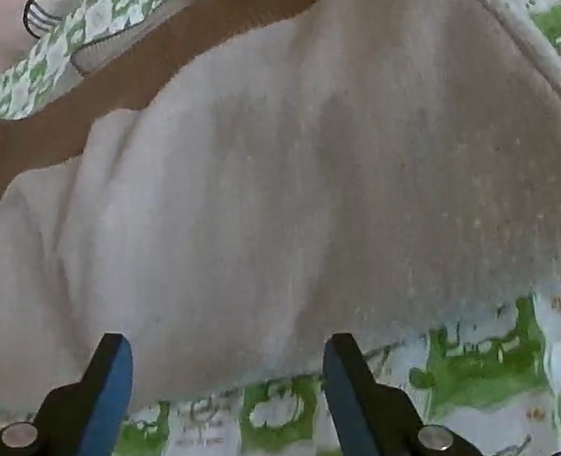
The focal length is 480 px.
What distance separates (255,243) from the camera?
7.92 inches

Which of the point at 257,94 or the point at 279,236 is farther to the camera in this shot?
the point at 257,94

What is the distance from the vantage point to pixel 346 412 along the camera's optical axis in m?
0.098

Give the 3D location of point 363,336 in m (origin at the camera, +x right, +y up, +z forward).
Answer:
(0.029, -0.037, 0.162)

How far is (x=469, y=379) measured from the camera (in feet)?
0.430

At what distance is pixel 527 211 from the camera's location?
0.135m

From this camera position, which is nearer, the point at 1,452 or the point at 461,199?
the point at 1,452

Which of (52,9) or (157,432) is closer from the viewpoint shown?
(157,432)

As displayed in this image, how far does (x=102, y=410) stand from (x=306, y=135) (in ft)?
0.476

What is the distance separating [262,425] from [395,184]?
10.3 cm

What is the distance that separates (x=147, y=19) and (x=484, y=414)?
1.321 ft

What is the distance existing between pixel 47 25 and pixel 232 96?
422 millimetres

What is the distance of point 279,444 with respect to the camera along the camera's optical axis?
16.6 centimetres

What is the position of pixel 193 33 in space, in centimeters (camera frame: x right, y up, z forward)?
(-5.7, 13.1, 30.3)

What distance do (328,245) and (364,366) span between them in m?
0.081

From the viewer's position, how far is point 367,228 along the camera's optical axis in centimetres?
17.2

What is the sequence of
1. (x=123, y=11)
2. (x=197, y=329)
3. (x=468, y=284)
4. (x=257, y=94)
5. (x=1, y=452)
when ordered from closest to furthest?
(x=1, y=452), (x=468, y=284), (x=197, y=329), (x=257, y=94), (x=123, y=11)

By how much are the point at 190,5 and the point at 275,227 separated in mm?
220

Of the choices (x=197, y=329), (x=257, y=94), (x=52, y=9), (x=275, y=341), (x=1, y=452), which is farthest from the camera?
(x=52, y=9)

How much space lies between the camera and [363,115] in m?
0.187

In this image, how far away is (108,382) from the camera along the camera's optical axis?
96 millimetres

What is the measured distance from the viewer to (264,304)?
19.1 cm

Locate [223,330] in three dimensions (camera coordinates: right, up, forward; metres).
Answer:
(-0.023, -0.043, 0.198)
